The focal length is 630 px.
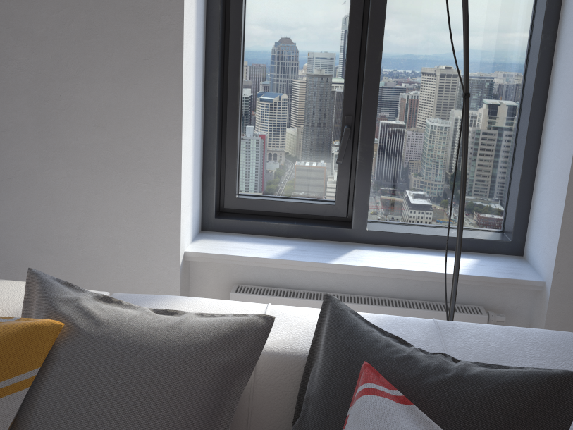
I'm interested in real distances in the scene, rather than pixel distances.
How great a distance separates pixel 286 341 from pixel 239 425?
20 centimetres

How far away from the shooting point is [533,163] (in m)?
2.41

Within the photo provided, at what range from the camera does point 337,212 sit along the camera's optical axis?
2608 millimetres

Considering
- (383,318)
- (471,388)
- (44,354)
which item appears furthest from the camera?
(383,318)

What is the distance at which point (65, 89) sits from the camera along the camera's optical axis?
2.15 m

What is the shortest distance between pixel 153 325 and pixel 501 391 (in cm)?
65

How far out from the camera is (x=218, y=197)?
8.66ft

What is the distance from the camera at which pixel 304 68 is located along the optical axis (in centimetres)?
252

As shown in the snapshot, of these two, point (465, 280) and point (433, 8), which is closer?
point (465, 280)

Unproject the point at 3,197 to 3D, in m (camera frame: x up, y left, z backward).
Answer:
(0.07, 1.04, -2.28)

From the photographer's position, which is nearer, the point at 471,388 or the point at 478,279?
the point at 471,388

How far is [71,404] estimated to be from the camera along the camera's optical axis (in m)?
1.15

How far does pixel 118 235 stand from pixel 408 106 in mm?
1241

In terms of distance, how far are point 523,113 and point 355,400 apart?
5.76 ft

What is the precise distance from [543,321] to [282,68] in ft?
4.47

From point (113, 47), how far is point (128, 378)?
4.33 ft

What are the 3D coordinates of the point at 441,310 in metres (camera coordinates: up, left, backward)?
(-0.36, -0.58, -2.37)

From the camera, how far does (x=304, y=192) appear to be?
2647 millimetres

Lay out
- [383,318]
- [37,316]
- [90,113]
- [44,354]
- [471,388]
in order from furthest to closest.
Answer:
[90,113] → [383,318] → [37,316] → [44,354] → [471,388]

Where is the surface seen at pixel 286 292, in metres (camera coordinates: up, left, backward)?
(-0.29, 0.00, -2.38)

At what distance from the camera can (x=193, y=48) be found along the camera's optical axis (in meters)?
2.22

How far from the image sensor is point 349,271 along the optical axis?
2303 mm
